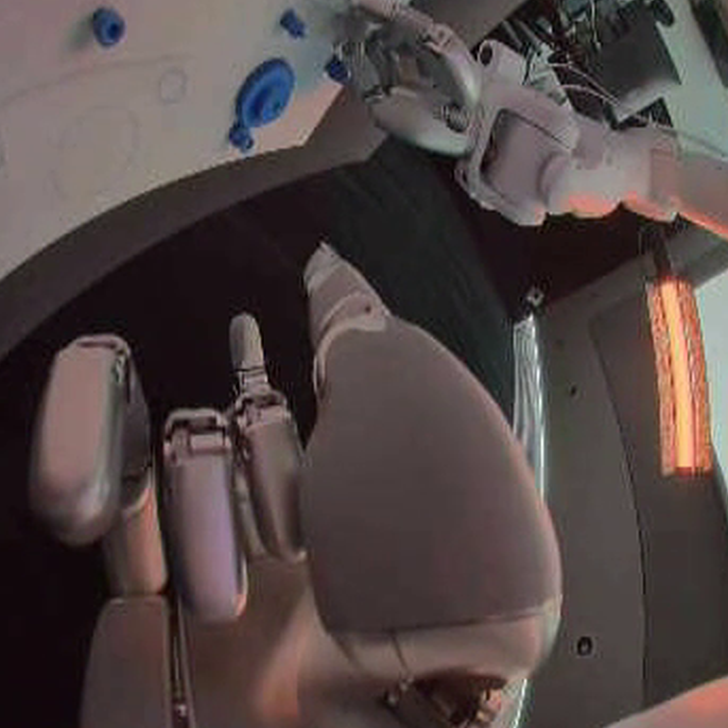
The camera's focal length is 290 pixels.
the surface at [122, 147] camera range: 12.8 cm
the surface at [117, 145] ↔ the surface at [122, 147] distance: 0.5 cm
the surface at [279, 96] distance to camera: 21.0 cm
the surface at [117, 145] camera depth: 12.3 cm
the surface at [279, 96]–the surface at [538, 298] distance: 282.9 cm
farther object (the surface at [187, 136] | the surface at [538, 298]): the surface at [538, 298]
